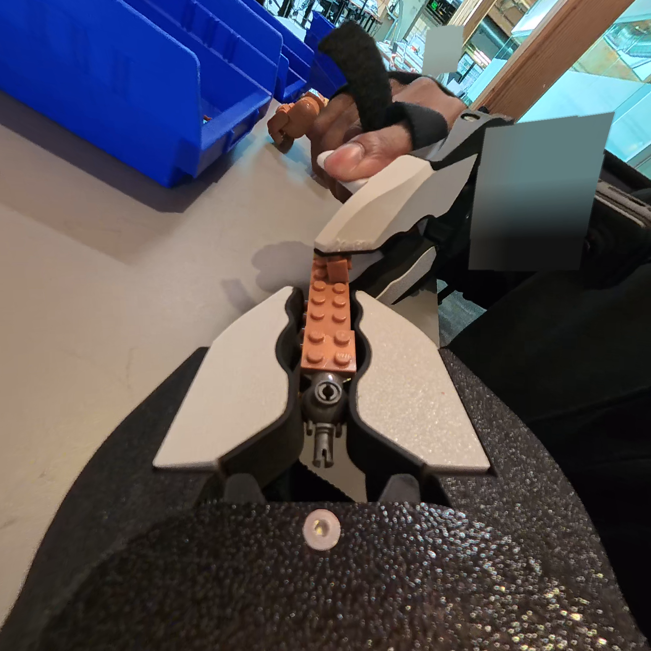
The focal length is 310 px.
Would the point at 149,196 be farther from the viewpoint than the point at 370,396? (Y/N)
Y
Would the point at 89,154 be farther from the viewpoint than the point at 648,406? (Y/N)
Y
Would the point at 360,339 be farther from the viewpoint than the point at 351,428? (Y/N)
Y
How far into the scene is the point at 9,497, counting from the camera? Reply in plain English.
It's 0.12 metres away.
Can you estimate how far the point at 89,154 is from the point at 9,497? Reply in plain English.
Approximately 0.23 metres.
